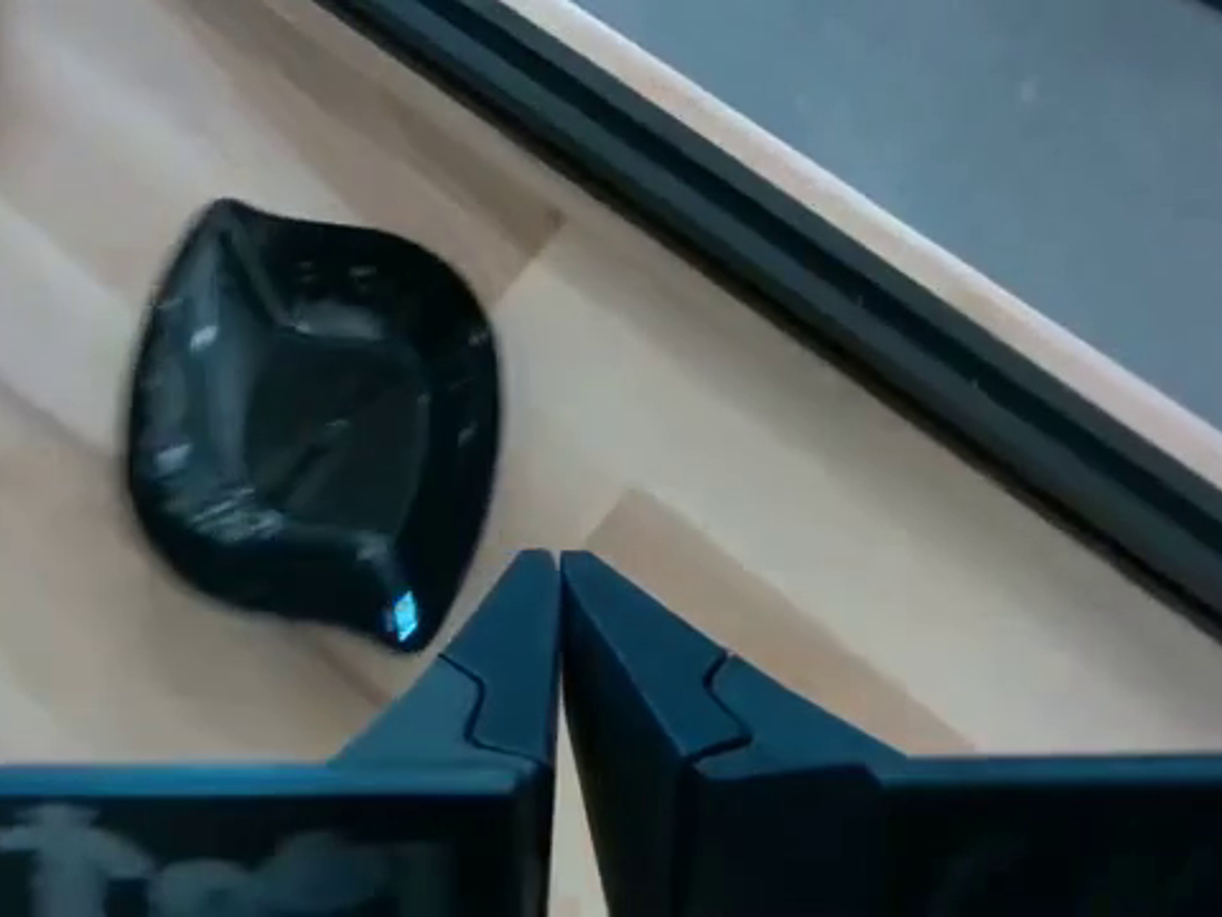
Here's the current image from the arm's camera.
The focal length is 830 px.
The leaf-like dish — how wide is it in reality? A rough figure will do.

8 centimetres

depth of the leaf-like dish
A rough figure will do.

17 centimetres

